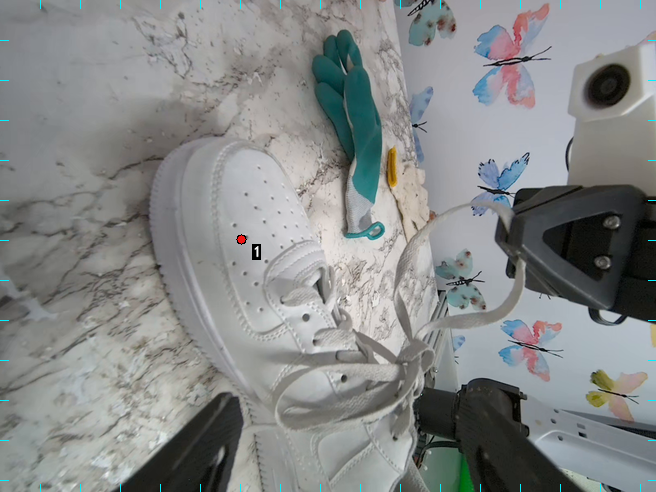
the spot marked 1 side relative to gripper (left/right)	left
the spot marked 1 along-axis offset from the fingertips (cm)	5.9
